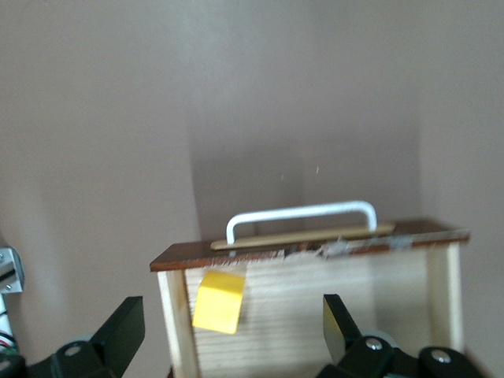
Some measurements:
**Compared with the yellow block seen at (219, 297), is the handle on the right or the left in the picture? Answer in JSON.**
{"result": "right"}

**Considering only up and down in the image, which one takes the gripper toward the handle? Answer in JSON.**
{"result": "up"}

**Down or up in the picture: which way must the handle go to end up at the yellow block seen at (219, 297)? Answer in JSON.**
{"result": "down"}

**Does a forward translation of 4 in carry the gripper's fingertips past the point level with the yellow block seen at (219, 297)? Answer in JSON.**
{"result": false}

